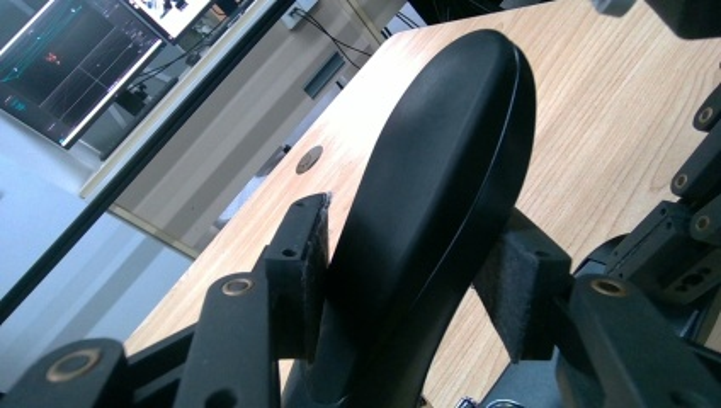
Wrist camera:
Can you see whether pixel (x=621, y=216) or pixel (x=512, y=102) is farther from the camera?
(A) pixel (x=512, y=102)
(B) pixel (x=621, y=216)
(B)
Depth of pixel (x=427, y=237) from the viewer?
(A) 1.6 centimetres
(B) 3.4 centimetres
(C) 7.3 centimetres
(C)
What's the camera depth reading for pixel (x=82, y=141)?
(A) 693.9 centimetres
(B) 1379.2 centimetres
(C) 349.2 centimetres
(D) 175.7 centimetres
(D)
I want to know how far pixel (x=34, y=153) is from the camera.
(A) 126.6 centimetres
(B) 375.7 centimetres
(C) 218.1 centimetres
(A)
So how far away from us is pixel (x=267, y=339) in this picture?
(A) 10.9 centimetres
(B) 1.6 centimetres
(C) 3.0 centimetres
(D) 5.7 centimetres
(D)
